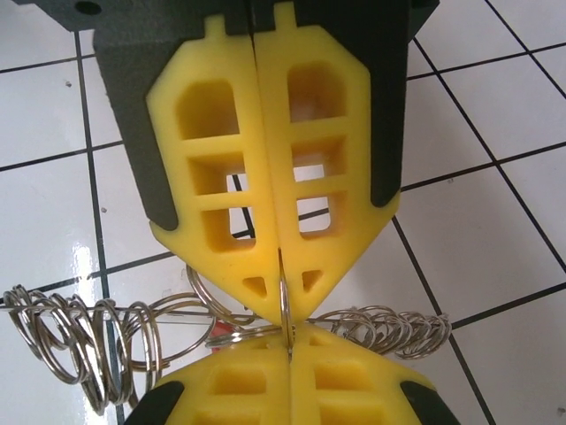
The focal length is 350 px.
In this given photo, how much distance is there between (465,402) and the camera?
0.204 meters

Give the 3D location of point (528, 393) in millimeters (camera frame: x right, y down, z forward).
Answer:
(147, 106, 207)

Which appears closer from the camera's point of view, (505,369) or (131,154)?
(131,154)

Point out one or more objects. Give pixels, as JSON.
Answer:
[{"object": "keyring", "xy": [287, 330]}]

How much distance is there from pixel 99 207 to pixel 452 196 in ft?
0.843

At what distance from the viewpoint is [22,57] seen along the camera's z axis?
11.74 inches

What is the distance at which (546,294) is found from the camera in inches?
9.17

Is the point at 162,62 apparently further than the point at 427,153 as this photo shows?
No

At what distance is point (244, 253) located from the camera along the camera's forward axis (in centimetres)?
7.3

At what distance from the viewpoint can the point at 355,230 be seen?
73mm

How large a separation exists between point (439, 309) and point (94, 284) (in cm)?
22.4

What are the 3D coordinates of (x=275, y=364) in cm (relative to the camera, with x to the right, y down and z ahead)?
(-0.1, 3.0, 7.0)

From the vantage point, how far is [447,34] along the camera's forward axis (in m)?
0.335

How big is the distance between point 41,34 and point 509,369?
44.9cm

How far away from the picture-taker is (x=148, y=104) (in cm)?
6.1

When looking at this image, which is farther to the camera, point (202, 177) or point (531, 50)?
point (531, 50)

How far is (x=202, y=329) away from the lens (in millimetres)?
214

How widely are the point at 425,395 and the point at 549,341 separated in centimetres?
22.4
